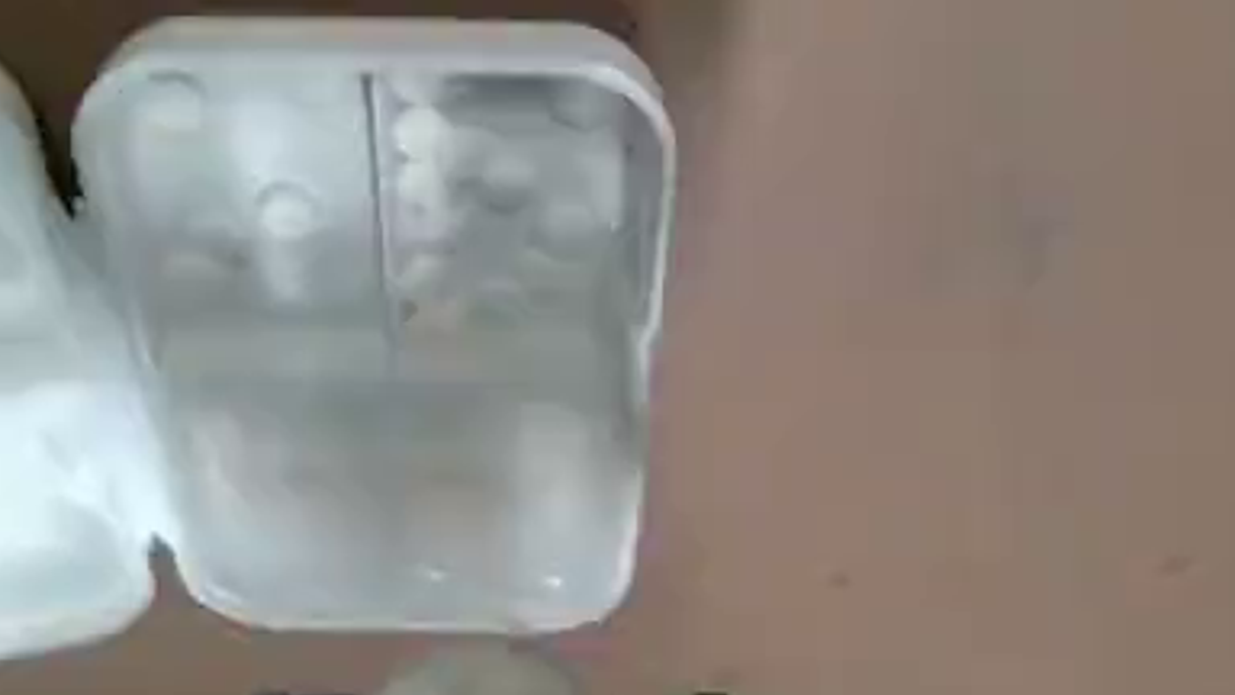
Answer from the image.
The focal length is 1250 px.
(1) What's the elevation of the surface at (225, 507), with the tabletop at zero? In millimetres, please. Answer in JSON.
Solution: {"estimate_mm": 15}
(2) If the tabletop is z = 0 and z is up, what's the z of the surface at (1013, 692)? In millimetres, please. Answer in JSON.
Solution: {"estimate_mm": 0}
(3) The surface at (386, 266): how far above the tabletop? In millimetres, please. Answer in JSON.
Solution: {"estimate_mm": 16}
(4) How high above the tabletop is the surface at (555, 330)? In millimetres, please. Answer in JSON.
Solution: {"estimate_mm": 18}
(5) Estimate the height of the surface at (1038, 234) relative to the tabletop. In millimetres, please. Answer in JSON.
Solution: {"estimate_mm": 0}
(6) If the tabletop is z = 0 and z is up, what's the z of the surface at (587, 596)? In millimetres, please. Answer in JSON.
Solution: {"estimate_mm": 24}
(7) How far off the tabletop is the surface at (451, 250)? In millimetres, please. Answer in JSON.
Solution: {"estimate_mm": 16}
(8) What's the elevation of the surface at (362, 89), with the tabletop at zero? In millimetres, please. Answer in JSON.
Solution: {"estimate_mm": 19}
